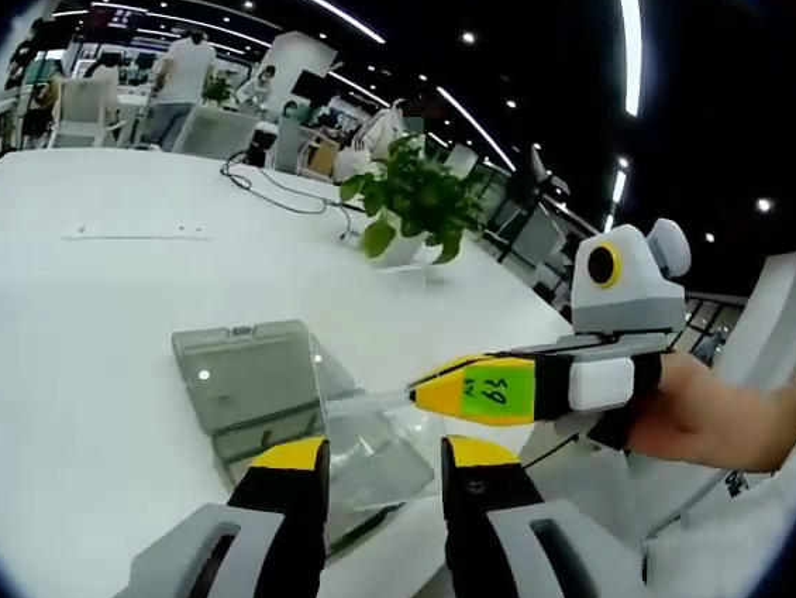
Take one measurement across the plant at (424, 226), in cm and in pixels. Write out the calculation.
True span ≈ 27.5 cm
Opposite edges: (379, 170), (452, 260)
Span in pixels = √((452 - 379)² + (260 - 170)²) = 116 px
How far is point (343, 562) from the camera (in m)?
0.171
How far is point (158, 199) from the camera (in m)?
0.453
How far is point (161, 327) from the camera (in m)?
0.261
